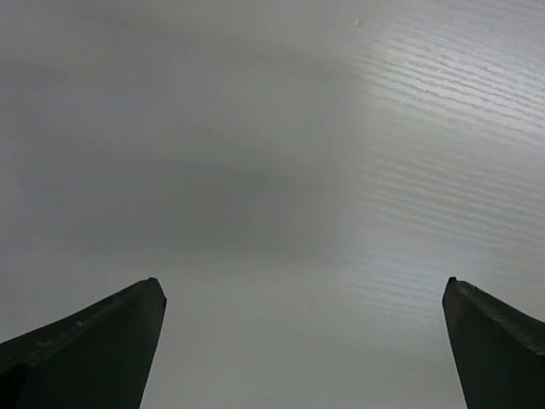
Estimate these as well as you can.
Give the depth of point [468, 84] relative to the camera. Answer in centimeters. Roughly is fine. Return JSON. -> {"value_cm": 22}
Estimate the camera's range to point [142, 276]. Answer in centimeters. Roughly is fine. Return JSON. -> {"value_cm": 26}
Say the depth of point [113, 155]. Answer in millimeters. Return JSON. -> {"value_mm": 239}
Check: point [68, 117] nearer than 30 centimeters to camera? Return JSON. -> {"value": true}
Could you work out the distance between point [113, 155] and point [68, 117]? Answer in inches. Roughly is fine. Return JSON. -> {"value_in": 1}
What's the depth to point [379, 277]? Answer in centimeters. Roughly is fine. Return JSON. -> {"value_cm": 25}
